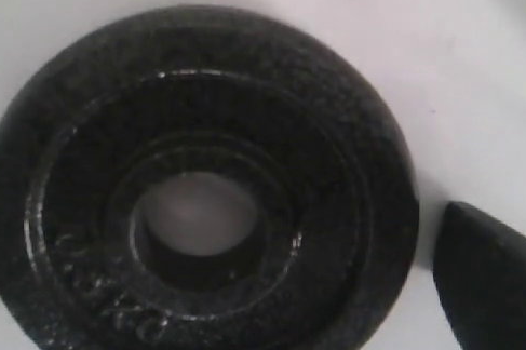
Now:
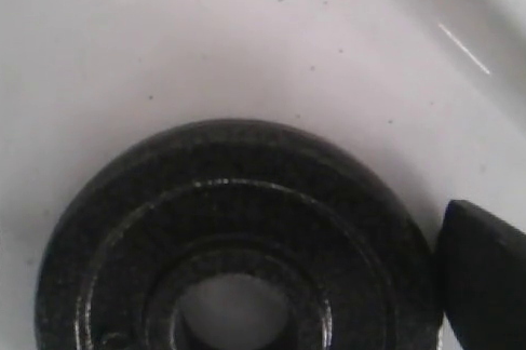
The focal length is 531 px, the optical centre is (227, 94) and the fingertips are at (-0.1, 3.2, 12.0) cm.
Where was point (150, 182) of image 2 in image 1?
[108, 71]
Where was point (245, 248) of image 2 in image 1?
[213, 146]
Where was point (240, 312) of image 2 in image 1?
[205, 213]
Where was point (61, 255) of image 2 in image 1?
[7, 152]
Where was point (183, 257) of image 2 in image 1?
[144, 155]
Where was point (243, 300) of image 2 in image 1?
[208, 200]
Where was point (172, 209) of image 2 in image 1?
[133, 103]
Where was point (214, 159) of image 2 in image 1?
[180, 47]
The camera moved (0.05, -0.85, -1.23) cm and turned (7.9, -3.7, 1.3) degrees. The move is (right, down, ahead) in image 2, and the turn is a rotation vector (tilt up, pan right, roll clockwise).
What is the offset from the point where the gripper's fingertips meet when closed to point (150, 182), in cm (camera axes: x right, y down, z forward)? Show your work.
In image 1: (108, 71)
Lens distortion: small
Corrected for the turn = (108, 71) rotated by (-7.9, 3.7, -1.3) degrees = (144, 147)
Disparity in y = 147 - 182 = -35 px
Pixels from centre = 147 - 94 = 53 px
Depth = (focal length · move down - pixels from centre · move ahead) / disparity = (531 · (-0.85) - 53 · (-1.23)) / (-35) = (-451.35 - (-65.19)) / (-35) = -386.16 / (-35) = 11.0 cm
Right of the camera = (x - centre x) · depth / focal length = (150 - 227) · 11.0 / 531 = -1.6 cm
Down from the camera = (y - centre y) · depth / focal length = (182 - 94) · 11.0 / 531 = 1.8 cm
From the fingertips = (right, down, depth) - fingertips = (-1.6, 1.8, 11.0) - (-0.1, 3.2, 12.0) = (-1.5, -1.4, -1.0) cm
Would closing now pinch that exact spot? maybe
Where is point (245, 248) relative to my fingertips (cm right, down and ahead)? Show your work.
In image 1: (213, 146)
Lens distortion: small
Corrected for the turn = (213, 146) rotated by (-7.9, 3.7, -1.3) degrees = (249, 221)
Disparity in y = 221 - 248 = -27 px
Pixels from centre = 221 - 94 = 127 px
Depth = (focal length · move down - pixels from centre · move ahead) / disparity = (531 · (-0.85) - 127 · (-1.23)) / (-27) = (-451.35 - (-156.21)) / (-27) = -295.14 / (-27) = 10.9 cm
Right of the camera = (x - centre x) · depth / focal length = (245 - 227) · 10.9 / 531 = 0.4 cm
Down from the camera = (y - centre y) · depth / focal length = (248 - 94) · 10.9 / 531 = 3.2 cm
From the fingertips = (right, down, depth) - fingertips = (0.4, 3.2, 10.9) - (-0.1, 3.2, 12.0) = (0.5, 0.0, -1.1) cm
Would closing now pinch that exact spot? yes
